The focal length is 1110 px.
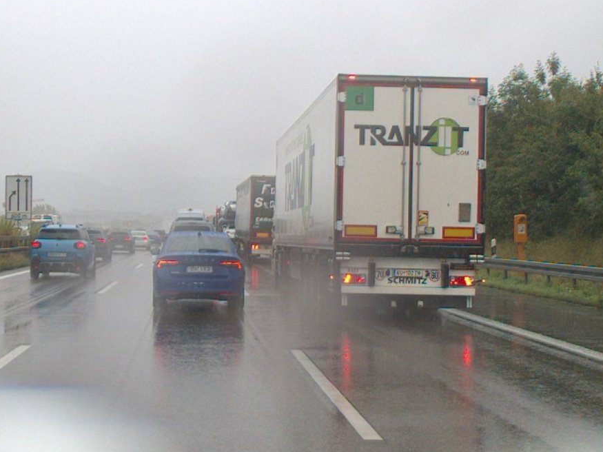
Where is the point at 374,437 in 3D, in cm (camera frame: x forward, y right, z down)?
(827, 53, 148)

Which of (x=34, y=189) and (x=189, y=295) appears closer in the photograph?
(x=189, y=295)

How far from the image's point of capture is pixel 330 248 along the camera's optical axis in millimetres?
19010

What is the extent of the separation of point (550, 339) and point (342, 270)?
4.04 metres

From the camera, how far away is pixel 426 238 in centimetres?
1917

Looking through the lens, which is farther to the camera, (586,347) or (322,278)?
(322,278)

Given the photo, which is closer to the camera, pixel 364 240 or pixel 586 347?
pixel 586 347

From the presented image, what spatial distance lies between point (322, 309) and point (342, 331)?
19.3 inches

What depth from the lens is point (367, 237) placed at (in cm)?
1902

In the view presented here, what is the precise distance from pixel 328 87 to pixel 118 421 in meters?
11.2

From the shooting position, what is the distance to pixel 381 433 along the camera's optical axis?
838cm

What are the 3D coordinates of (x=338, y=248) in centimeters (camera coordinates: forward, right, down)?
(1905, 61, 37)

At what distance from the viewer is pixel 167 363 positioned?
20.0 meters

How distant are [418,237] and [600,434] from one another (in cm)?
1058

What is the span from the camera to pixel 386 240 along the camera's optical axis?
62.7 ft

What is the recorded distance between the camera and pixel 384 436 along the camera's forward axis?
8370 millimetres

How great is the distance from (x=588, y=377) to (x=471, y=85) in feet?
16.6

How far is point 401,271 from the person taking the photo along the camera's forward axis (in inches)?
757

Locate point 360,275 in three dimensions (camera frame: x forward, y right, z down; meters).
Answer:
(19.07, 0.99, 0.80)

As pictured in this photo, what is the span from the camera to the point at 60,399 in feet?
171

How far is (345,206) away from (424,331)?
3329 cm

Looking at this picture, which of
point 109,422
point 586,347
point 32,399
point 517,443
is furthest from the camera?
point 32,399

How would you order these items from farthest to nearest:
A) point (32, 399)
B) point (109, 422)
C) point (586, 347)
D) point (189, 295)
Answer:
point (32, 399) → point (189, 295) → point (586, 347) → point (109, 422)
